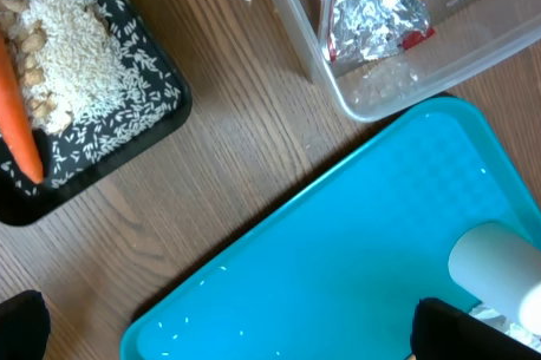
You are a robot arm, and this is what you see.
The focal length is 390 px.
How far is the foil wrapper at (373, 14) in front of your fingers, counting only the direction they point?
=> About 23.8 cm along the axis.
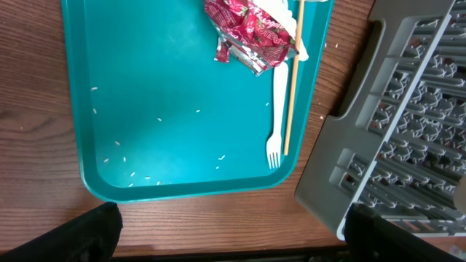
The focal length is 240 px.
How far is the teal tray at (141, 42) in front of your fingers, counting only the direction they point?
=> About 20.4 cm along the axis.
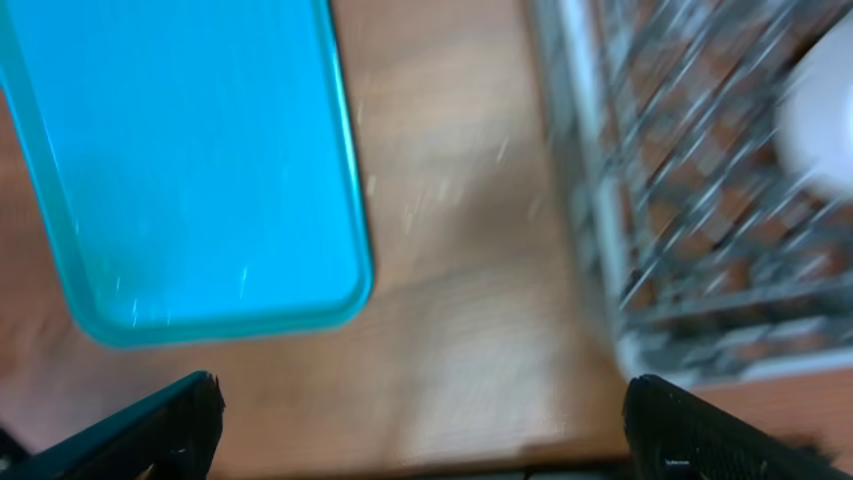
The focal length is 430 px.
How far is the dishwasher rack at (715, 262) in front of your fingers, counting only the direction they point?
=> About 22.8 cm along the axis.
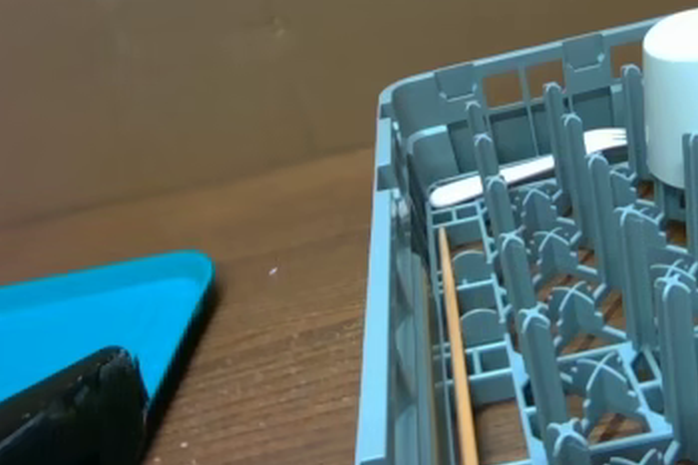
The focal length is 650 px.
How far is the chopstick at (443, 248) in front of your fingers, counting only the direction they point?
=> About 28.5 cm along the axis.
